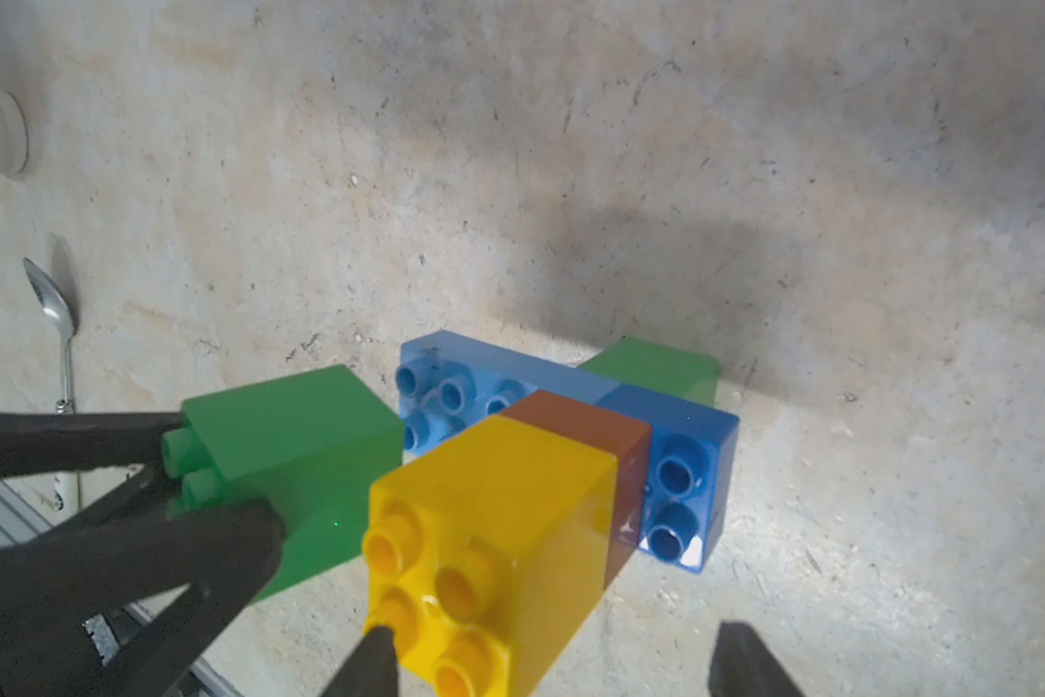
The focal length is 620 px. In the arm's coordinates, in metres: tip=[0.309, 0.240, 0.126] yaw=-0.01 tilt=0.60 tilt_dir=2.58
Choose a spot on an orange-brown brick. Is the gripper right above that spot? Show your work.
Orange-brown brick: at (601, 426)
Spot straight below the gripper: (692, 481)
Gap right in the picture ≈ -0.017 m
Gap up in the picture ≈ 0.014 m
Picture right, in the arm's axes = (cos(yaw), sin(yaw)) = (cos(-0.01), sin(-0.01)) = (1.000, -0.010)
Picture up, in the arm's axes = (-sin(yaw), cos(yaw)) = (0.010, 1.000)
Move = gap right × picture right + gap up × picture up = -0.017 × (1.000, -0.010) + 0.014 × (0.010, 1.000) = (-0.017, 0.014) m
Goal = tip + move = (0.309, 0.240) + (-0.017, 0.014) = (0.292, 0.254) m
Distance to move = √((-0.017)² + 0.014²) = 0.022 m
Lined up (within 0.02 m)? 0.022 ≥ 0.02, so no
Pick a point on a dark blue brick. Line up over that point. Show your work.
Dark blue brick: at (677, 463)
Spot straight below the gripper: (692, 481)
Gap right in the picture ≈ -0.004 m
Gap up in the picture ≈ 0.003 m
Picture right, in the arm's axes = (cos(yaw), sin(yaw)) = (cos(-0.01), sin(-0.01)) = (1.000, -0.010)
Picture up, in the arm's axes = (-sin(yaw), cos(yaw)) = (0.010, 1.000)
Move = gap right × picture right + gap up × picture up = -0.004 × (1.000, -0.010) + 0.003 × (0.010, 1.000) = (-0.004, 0.003) m
Goal = tip + move = (0.309, 0.240) + (-0.004, 0.003) = (0.305, 0.243) m
Distance to move = √((-0.004)² + 0.003²) = 0.005 m
Lined up before the move (within 0.02 m)? 0.005 < 0.02, so yes
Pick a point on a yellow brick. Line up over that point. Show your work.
Yellow brick: at (504, 492)
Spot straight below the gripper: (692, 481)
Gap right in the picture ≈ -0.020 m
Gap up in the picture ≈ 0.012 m
Picture right, in the arm's axes = (cos(yaw), sin(yaw)) = (cos(-0.01), sin(-0.01)) = (1.000, -0.010)
Picture up, in the arm's axes = (-sin(yaw), cos(yaw)) = (0.010, 1.000)
Move = gap right × picture right + gap up × picture up = -0.020 × (1.000, -0.010) + 0.012 × (0.010, 1.000) = (-0.020, 0.012) m
Goal = tip + move = (0.309, 0.240) + (-0.020, 0.012) = (0.289, 0.252) m
Distance to move = √((-0.020)² + 0.012²) = 0.023 m
Lined up before the move (within 0.02 m)? 0.023 ≥ 0.02, so no
